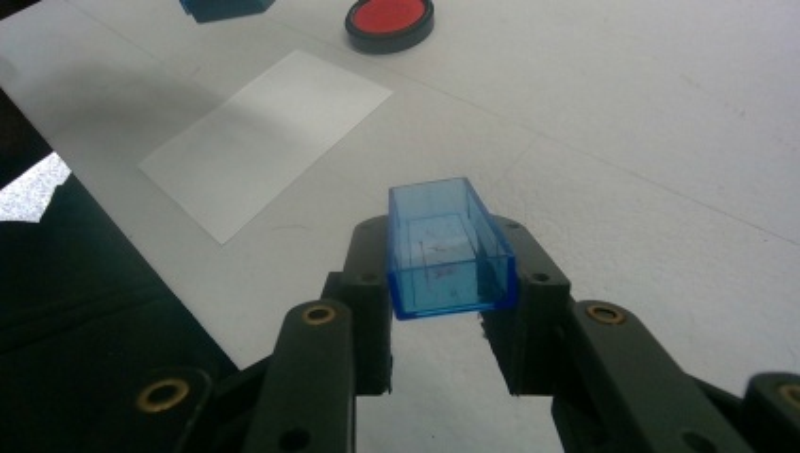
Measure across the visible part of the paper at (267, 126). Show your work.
Physical span: about 14.6 cm
Opposite edges: (181, 204), (336, 66)
Apparent span = sqrt((336 - 181)^2 + (204 - 66)^2) = 208 px
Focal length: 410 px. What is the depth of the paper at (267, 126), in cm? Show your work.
Depth = focal length * physical span / apparent span = 410 * 14.6 / 208 = 28.8 cm
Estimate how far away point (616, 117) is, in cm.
23.6
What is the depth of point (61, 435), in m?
0.19
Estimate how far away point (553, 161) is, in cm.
22.5
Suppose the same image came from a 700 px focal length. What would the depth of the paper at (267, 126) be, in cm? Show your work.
Depth = focal length * physical span / apparent span = 700 * 14.6 / 208 = 49.1 cm
